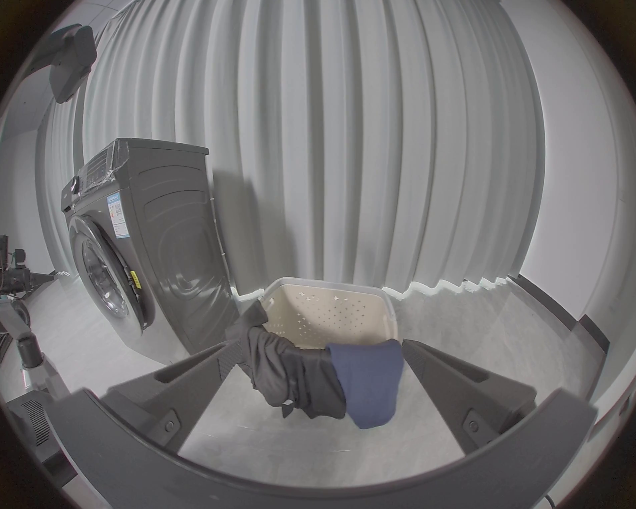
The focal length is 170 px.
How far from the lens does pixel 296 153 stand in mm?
717

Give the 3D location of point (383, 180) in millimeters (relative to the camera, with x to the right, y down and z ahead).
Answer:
(309, -349, 756)

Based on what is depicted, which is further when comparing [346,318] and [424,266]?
[424,266]

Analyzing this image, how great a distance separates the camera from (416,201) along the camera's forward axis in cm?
79.3

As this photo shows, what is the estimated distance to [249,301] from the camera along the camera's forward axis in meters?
1.01

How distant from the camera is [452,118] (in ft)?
1.98

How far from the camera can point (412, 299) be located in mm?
980

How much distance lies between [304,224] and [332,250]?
0.21m

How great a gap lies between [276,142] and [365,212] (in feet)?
1.85

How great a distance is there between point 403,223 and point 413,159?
33.5 cm

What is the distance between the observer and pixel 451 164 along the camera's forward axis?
28.09 inches

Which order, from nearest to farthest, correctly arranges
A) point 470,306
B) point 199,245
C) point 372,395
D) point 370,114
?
1. point 372,395
2. point 199,245
3. point 370,114
4. point 470,306

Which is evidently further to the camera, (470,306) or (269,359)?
(470,306)

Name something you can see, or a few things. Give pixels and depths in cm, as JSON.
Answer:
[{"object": "basket", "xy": [324, 286], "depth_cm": 57.6}]

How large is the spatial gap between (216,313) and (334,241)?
655 mm

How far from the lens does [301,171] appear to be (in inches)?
29.05

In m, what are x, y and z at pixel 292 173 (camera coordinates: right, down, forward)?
(-0.120, -0.387, 0.775)

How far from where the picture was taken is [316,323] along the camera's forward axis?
649mm
